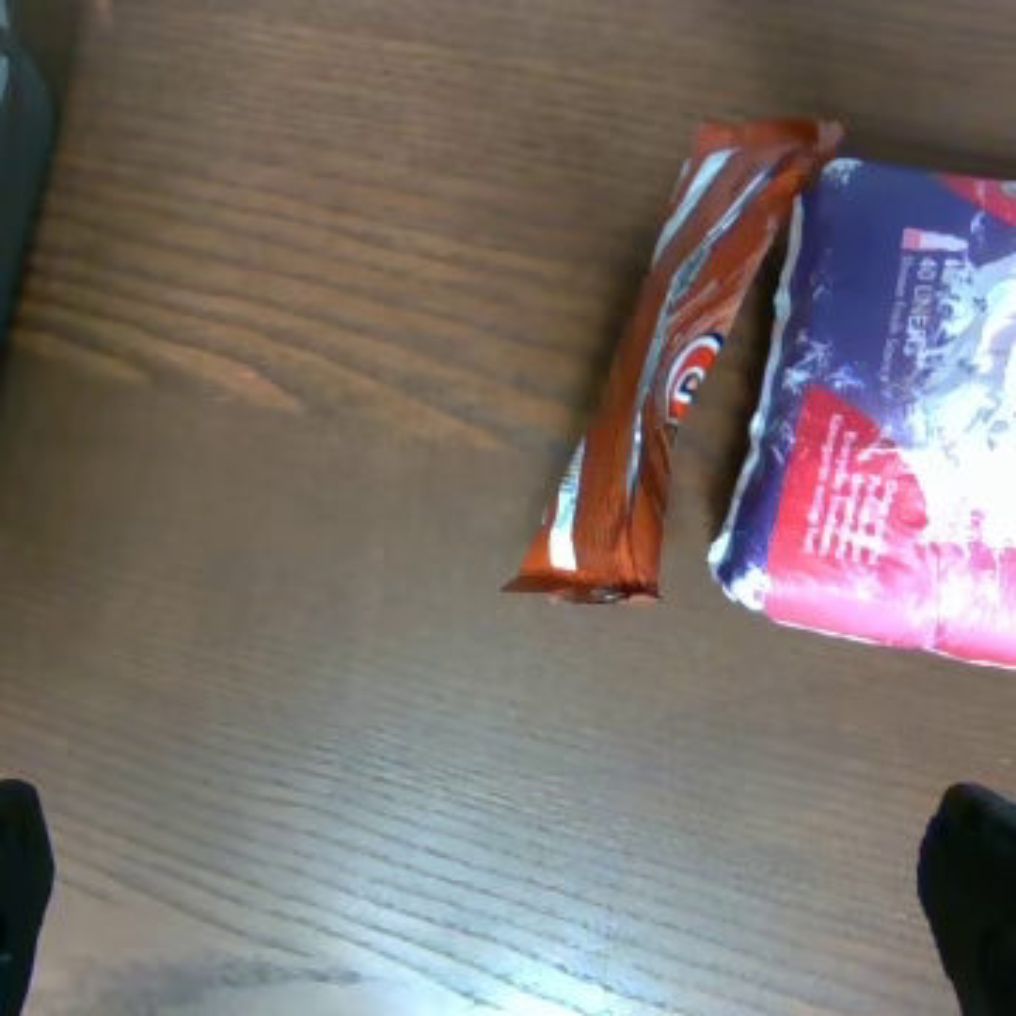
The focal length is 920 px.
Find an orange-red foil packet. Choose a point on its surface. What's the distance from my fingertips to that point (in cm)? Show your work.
Where the fingertips would meet: at (474, 835), depth ≈ 9.5 cm
Orange-red foil packet: at (596, 548), depth ≈ 26.8 cm
Forward = object depth − fingertip depth = 26.8 − 9.5 = 17.3 cm
Right of the fingertips ≈ 3.4 cm
Down from the fingertips ≈ -2.3 cm
Distance = √(forward² + right² + down²) = √(17.3² + 3.4² + (-2.3)²) = 17.8 cm
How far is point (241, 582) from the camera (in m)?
0.33
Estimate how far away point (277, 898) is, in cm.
31.4
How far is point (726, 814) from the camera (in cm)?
29.9
